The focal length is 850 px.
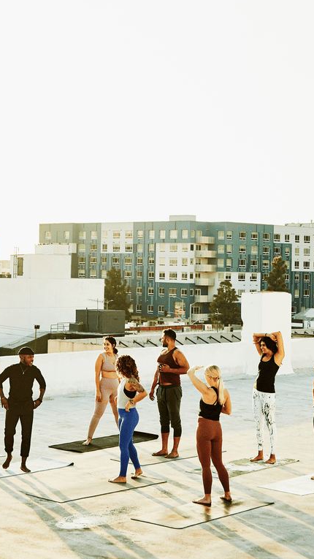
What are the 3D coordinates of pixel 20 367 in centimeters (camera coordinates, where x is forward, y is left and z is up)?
(1024, 165, -107)

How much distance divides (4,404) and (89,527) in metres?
2.67

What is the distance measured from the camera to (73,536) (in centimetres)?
784

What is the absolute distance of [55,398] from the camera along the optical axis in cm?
1784

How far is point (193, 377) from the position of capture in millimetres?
8565

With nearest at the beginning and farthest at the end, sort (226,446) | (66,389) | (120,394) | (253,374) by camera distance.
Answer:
(120,394)
(226,446)
(66,389)
(253,374)

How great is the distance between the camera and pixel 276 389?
20.1 metres

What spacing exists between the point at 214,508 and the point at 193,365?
11.9 m

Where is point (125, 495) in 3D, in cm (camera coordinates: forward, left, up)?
(949, 36, -246)

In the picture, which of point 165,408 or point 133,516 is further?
point 165,408

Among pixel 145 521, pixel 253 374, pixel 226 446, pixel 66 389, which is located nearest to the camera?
pixel 145 521

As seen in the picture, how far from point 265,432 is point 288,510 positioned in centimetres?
456

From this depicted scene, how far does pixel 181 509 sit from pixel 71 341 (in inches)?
1542

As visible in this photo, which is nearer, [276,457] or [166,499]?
[166,499]

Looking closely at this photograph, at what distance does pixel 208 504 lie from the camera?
29.4 ft

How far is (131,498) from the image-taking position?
935cm

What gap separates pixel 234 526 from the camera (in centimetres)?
832

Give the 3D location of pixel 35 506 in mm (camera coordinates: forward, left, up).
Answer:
(8945, 1302, -2434)

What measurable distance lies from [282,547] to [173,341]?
4.13 meters

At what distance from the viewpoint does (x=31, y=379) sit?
1023 cm

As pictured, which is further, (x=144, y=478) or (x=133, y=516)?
(x=144, y=478)

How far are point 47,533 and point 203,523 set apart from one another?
5.18ft

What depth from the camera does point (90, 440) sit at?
12.3 meters
